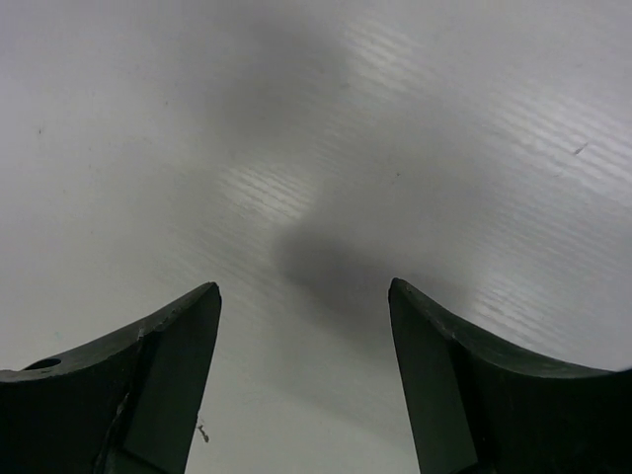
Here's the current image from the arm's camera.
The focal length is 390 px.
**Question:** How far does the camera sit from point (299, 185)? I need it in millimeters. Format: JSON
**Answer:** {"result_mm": 162}

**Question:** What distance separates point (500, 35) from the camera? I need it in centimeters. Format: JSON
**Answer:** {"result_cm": 12.7}

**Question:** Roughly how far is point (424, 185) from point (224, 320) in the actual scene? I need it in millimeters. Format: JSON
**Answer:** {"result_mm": 115}

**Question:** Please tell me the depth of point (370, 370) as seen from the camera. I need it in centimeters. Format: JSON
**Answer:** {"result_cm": 17.8}

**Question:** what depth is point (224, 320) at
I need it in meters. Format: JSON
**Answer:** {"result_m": 0.193}

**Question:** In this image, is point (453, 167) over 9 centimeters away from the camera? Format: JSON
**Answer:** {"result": true}

